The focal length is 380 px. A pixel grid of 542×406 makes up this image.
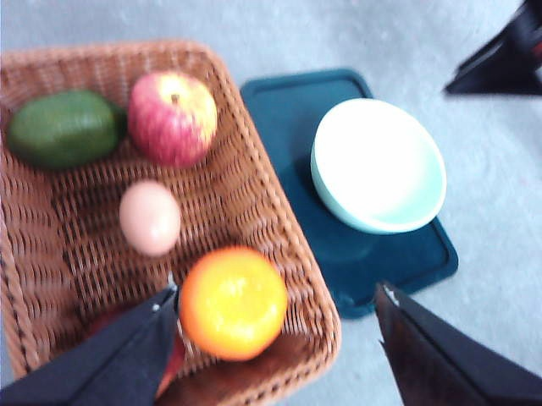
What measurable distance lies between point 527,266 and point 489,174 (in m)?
0.120

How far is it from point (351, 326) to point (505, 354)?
0.573 feet

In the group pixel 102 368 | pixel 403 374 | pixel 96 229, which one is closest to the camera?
pixel 102 368

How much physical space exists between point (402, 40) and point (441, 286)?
0.343 m

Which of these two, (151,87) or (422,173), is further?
(422,173)

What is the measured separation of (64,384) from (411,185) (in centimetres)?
38.2

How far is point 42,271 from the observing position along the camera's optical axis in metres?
0.257

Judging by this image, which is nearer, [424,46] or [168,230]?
[168,230]

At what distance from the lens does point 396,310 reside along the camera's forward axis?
0.351 ft

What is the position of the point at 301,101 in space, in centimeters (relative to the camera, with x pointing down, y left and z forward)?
(-11.4, -2.3, 43.7)

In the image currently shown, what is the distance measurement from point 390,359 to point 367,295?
0.265 m

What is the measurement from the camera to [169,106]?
0.288 meters

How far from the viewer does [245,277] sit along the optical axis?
269 mm

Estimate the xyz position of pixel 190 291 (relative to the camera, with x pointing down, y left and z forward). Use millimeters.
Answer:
(61, 63, 265)

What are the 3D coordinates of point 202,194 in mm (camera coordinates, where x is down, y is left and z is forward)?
(-7, 71, 347)

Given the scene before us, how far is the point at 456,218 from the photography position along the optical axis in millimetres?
449

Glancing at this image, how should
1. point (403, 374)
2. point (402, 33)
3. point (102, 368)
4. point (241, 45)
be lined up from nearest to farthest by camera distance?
point (102, 368)
point (403, 374)
point (241, 45)
point (402, 33)

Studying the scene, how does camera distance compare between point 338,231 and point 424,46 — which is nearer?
point 338,231

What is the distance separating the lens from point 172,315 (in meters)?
0.116

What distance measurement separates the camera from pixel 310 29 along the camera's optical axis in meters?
0.490

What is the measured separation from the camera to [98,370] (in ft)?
0.257

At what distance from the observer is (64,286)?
276mm

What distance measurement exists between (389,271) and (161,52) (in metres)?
0.296
